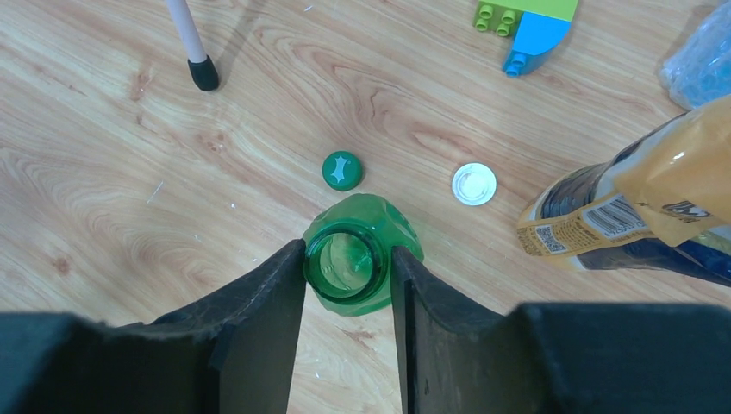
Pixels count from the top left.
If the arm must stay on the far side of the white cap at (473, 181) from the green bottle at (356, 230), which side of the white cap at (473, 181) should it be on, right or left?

right

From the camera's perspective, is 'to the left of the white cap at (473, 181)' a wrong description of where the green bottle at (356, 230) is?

no

